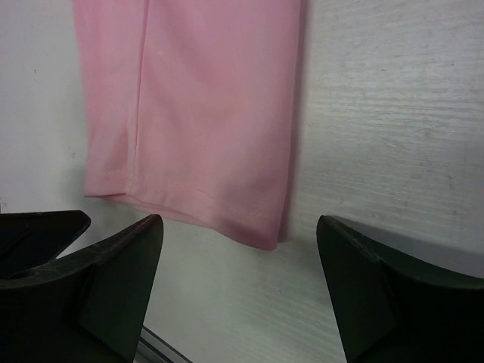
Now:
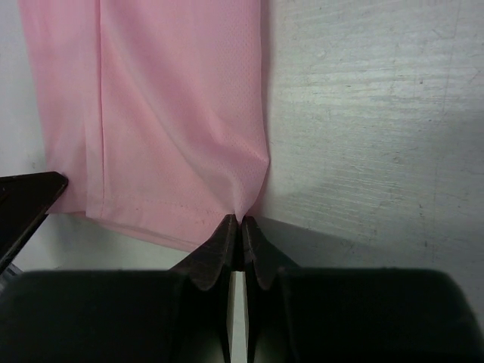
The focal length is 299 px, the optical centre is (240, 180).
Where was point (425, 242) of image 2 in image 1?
[454, 211]
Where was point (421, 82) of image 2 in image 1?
[452, 64]
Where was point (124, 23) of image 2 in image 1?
[169, 19]
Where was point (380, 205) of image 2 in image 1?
[411, 178]
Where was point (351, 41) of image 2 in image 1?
[386, 30]
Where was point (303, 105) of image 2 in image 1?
[339, 89]
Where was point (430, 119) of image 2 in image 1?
[460, 97]
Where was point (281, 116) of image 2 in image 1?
[318, 99]
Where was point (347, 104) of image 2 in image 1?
[381, 87]
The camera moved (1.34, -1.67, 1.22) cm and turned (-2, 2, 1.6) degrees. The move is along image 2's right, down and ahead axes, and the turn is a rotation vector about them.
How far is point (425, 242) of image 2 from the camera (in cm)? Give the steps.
Match in image 1: (454, 211)
Lens distortion: small
With the camera's turn undone = (454, 211) rotated by (2, -2, -1.6) degrees = (439, 194)
Disparity in y = 194 - 242 = -48 px
Pixels from centre = 194 - 180 = 14 px
Depth = (focal length * move down - pixels from centre * move ahead) / disparity = (299 * (-1.67) - 14 * 1.22) / (-48) = (-499.33 - 17.08) / (-48) = -516.41 / (-48) = 10.8 cm
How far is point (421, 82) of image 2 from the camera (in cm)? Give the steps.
Match in image 1: (452, 64)
Lens distortion: small
With the camera's turn undone = (452, 64) rotated by (2, -2, -1.6) degrees = (436, 49)
Disparity in y = 49 - 82 = -33 px
Pixels from centre = 49 - 180 = -131 px
Depth = (focal length * move down - pixels from centre * move ahead) / disparity = (299 * (-1.67) - (-131) * 1.22) / (-33) = (-499.33 - (-159.82)) / (-33) = -339.51 / (-33) = 10.3 cm
